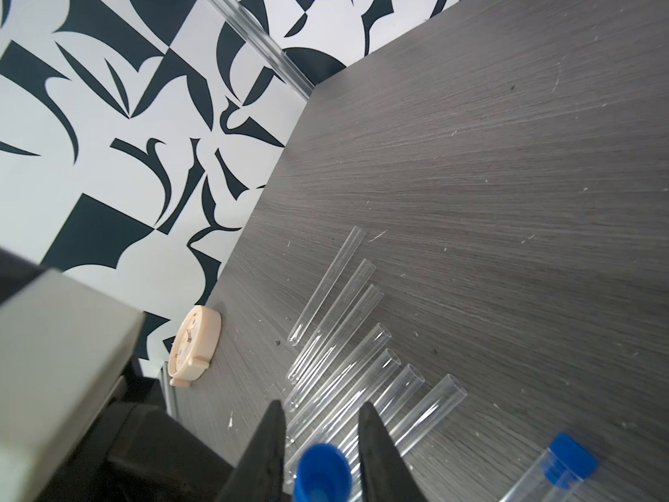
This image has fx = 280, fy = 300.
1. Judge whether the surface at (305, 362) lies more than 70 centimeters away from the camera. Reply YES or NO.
NO
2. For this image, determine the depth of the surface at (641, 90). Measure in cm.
Maybe 18.7 centimeters.
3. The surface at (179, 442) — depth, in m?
Depth: 0.110 meters.
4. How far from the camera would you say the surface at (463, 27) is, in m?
That's 0.363 meters.
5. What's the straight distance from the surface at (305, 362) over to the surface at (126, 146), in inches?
They're about 21.9 inches apart.
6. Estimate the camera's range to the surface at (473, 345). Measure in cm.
The camera is 19.5 centimeters from the surface at (473, 345).
